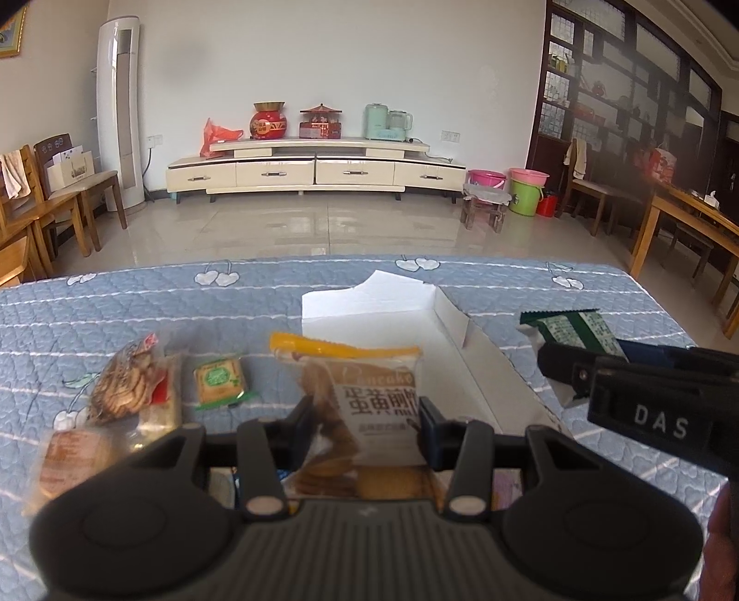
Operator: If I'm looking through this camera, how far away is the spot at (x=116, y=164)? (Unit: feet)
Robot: 6.3
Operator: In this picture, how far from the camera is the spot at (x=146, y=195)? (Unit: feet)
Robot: 7.7
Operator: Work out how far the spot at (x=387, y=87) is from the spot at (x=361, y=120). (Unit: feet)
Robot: 1.1
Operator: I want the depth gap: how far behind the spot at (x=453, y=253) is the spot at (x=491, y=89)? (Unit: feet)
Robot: 1.0
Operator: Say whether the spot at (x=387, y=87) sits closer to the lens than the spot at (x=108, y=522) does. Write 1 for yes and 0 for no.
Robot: 0
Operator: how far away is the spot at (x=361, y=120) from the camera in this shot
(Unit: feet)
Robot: 7.3
